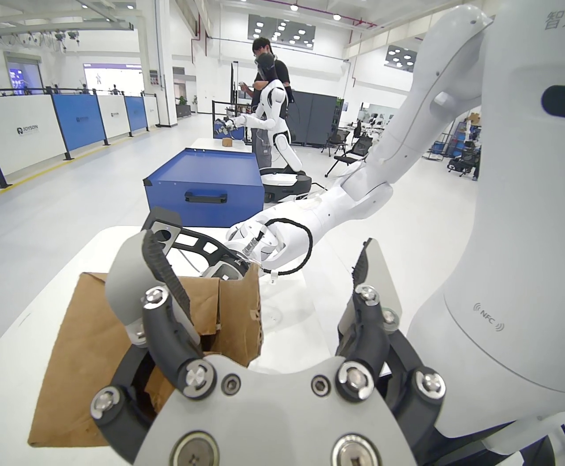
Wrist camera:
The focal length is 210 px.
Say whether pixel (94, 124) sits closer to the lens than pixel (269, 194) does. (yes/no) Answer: no
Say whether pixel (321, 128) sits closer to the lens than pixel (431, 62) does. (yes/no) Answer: no
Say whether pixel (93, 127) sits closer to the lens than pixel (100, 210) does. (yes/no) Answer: no
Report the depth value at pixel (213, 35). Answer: approx. 18.5 ft
